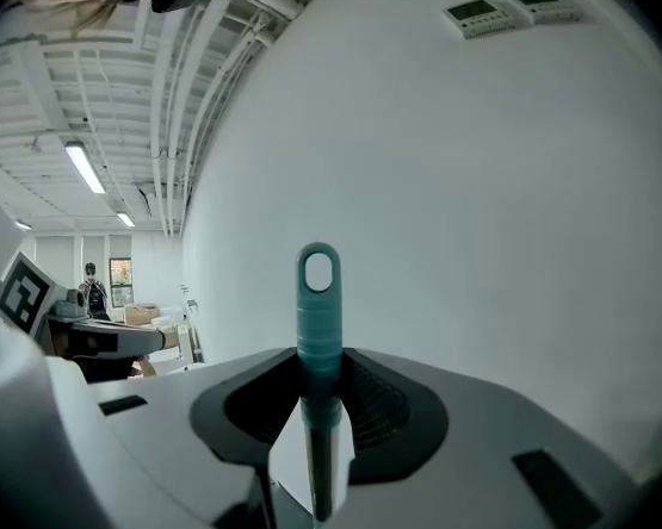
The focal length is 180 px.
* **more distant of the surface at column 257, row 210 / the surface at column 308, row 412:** the surface at column 257, row 210
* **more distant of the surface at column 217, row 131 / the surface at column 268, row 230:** the surface at column 217, row 131
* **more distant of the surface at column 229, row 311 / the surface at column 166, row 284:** the surface at column 166, row 284
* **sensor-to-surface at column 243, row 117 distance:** 63.9 centimetres
